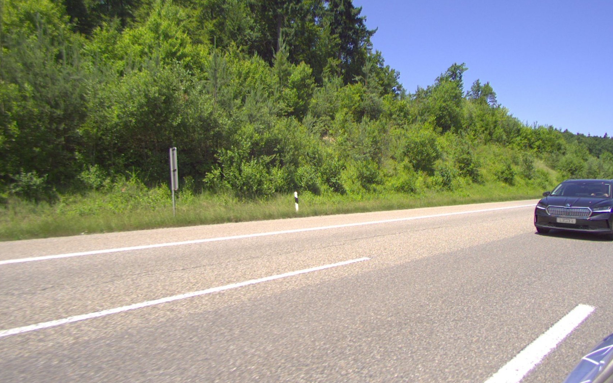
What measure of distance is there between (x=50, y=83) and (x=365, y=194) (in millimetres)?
17578

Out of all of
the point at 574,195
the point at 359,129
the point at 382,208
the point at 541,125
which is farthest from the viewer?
the point at 541,125

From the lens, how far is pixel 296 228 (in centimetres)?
1110

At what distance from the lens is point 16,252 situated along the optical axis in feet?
23.9

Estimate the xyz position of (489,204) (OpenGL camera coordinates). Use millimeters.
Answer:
(11655, -802, -22915)

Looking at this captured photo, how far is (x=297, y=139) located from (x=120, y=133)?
10.3m

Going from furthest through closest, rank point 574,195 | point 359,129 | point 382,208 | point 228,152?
point 359,129 → point 382,208 → point 228,152 → point 574,195

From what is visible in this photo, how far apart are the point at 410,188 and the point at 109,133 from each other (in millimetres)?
20375

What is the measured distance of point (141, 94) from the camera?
14630mm

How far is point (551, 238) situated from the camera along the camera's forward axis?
9.56 meters

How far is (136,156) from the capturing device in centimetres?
1624

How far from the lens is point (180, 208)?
1272cm

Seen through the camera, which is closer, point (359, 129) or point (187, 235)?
point (187, 235)

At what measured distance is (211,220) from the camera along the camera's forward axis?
12.5 metres

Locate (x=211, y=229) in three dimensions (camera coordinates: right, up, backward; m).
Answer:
(-2.86, -1.11, -10.83)

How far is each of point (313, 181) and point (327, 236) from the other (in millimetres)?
11592

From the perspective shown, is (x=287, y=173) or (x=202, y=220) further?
(x=287, y=173)

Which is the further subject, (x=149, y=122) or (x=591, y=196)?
(x=149, y=122)

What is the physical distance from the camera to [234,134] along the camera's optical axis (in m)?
21.6

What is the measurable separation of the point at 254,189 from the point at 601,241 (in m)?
14.0

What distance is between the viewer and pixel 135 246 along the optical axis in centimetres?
809

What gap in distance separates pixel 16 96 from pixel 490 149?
172 feet

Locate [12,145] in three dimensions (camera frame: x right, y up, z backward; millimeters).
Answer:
(-11848, 1784, -14399)
